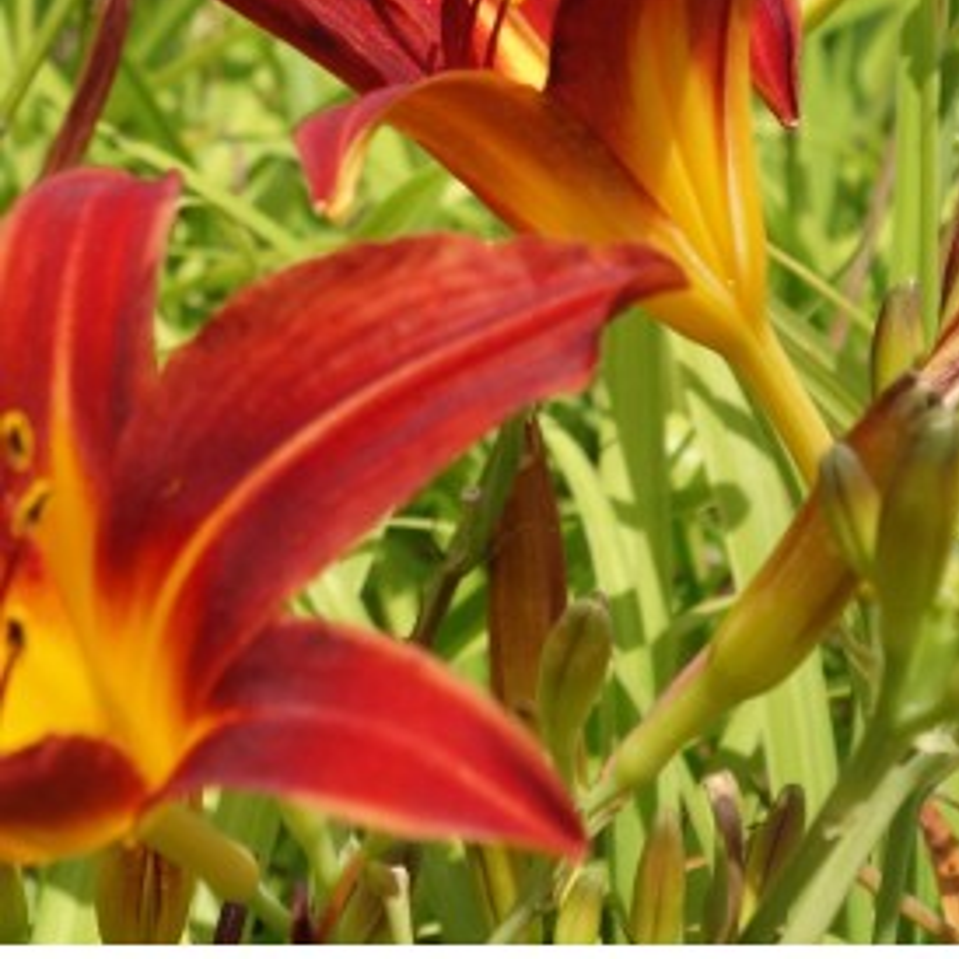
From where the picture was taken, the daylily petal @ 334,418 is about 410 mm away.
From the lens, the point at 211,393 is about 423 mm away.
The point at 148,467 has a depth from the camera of 431 mm.
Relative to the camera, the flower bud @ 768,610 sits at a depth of 441 mm.
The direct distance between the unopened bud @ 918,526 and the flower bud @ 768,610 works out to 27 mm.
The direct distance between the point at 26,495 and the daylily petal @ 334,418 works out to 42 mm.
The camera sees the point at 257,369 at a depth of 418 mm.
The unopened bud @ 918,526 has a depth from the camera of 420 mm.
